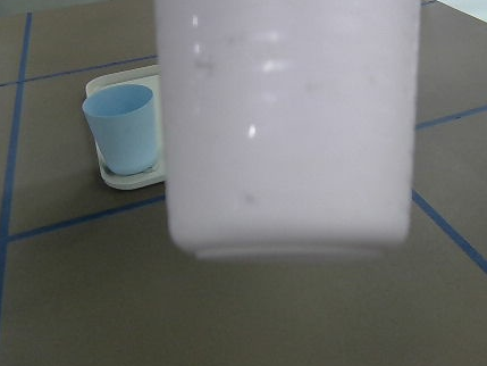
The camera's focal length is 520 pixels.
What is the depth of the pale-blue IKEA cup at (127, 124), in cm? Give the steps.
True span ≈ 10.8 cm
Opposite edges: (111, 86), (146, 169)
Span in the image = sqrt((146 - 111)^2 + (169 - 86)^2) = 90 px
Depth = focal length * true span / span in the image = 520 * 10.8 / 90 = 62.4 cm
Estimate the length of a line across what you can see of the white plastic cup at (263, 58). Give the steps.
True span ≈ 7.9 cm
Opposite edges: (159, 58), (417, 58)
Span in the image = 417 - 159 = 258 px
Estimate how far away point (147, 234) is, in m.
0.512
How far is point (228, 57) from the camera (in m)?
0.140
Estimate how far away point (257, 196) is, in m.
0.133
